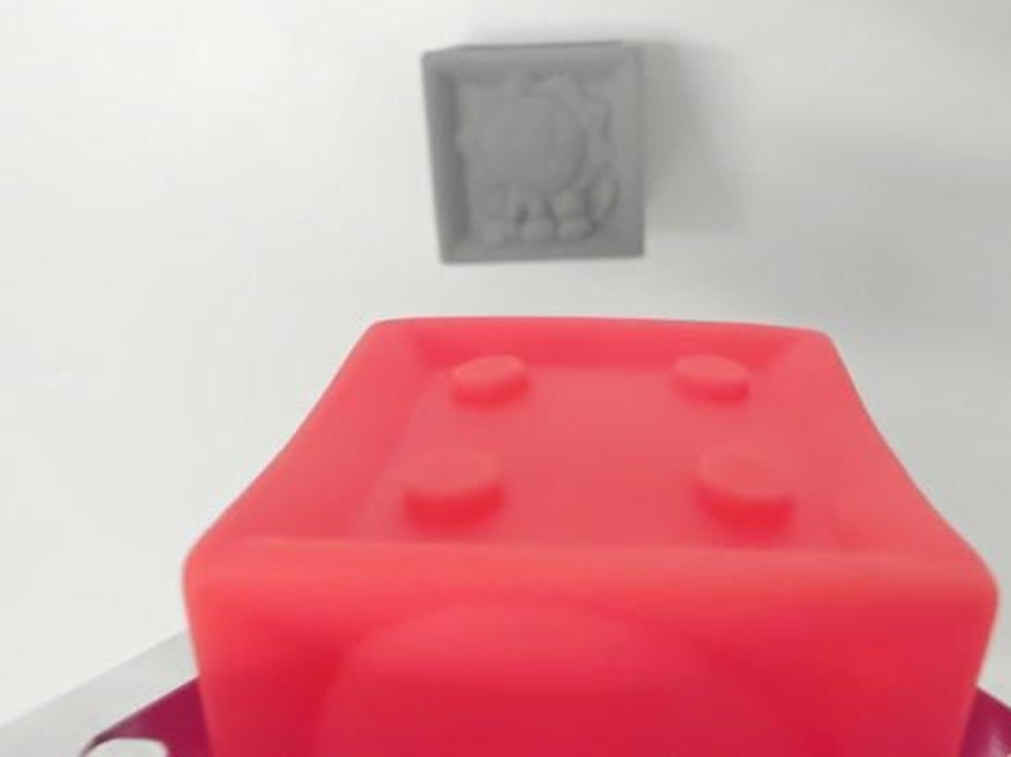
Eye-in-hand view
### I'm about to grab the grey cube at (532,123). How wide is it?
Somewhere near 5.3 centimeters.

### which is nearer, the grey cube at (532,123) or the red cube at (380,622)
The red cube, by the look of it.

